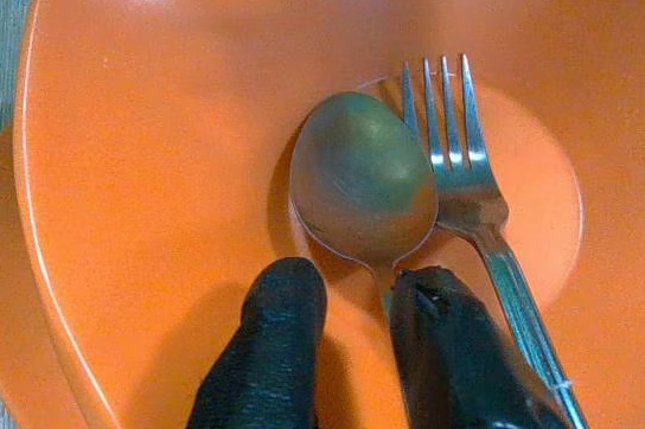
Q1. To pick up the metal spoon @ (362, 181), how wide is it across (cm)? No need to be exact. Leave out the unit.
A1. 5

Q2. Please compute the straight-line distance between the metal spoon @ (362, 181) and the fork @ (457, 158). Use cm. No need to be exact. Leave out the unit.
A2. 4

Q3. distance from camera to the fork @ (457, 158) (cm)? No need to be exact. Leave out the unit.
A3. 14

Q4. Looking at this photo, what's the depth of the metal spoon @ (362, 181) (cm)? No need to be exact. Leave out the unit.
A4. 12

